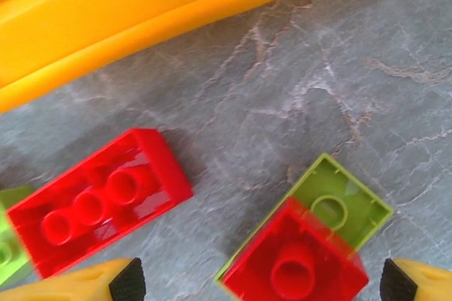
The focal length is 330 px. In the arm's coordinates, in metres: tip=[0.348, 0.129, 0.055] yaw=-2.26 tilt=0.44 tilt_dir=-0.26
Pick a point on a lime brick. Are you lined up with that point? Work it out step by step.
Lime brick: pixel (337, 204)
Spot straight below the gripper: (266, 265)
Error right in the picture ≈ 0.022 m
Error up in the picture ≈ 0.014 m
Picture right, in the arm's axes = (cos(yaw), sin(yaw)) = (cos(-2.26), sin(-2.26)) = (-0.636, -0.772)
Picture up, in the arm's axes = (-sin(yaw), cos(yaw)) = (0.772, -0.636)
Move = error right × picture right + error up × picture up = 0.022 × (-0.636, -0.772) + 0.014 × (0.772, -0.636) = (-0.003, -0.026) m
Goal = tip + move = (0.348, 0.129) + (-0.003, -0.026) = (0.345, 0.103) m
Length of the move = √((-0.003)² + (-0.026)²) = 0.026 m
Lined up (within 0.02 m)? 0.026 ≥ 0.02, so no
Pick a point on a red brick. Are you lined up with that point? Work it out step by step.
Red brick: pixel (295, 274)
Spot straight below the gripper: (266, 265)
Error right in the picture ≈ 0.009 m
Error up in the picture ≈ -0.003 m
Picture right, in the arm's axes = (cos(yaw), sin(yaw)) = (cos(-2.26), sin(-2.26)) = (-0.636, -0.772)
Picture up, in the arm's axes = (-sin(yaw), cos(yaw)) = (0.772, -0.636)
Move = error right × picture right + error up × picture up = 0.009 × (-0.636, -0.772) + (-0.003) × (0.772, -0.636) = (-0.008, -0.005) m
Goal = tip + move = (0.348, 0.129) + (-0.008, -0.005) = (0.340, 0.124) m
Length of the move = √((-0.008)² + (-0.005)²) = 0.009 m
Lined up (within 0.02 m)? 0.009 < 0.02, so yes
